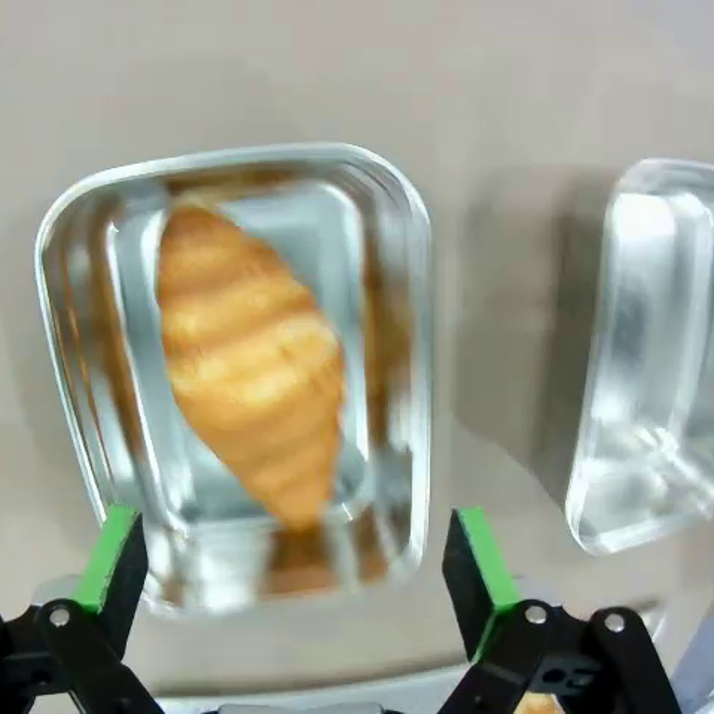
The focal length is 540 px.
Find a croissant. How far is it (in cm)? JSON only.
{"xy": [252, 374], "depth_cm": 19.0}
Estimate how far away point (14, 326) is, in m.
0.224
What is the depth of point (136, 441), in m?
0.237
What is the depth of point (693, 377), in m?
0.253
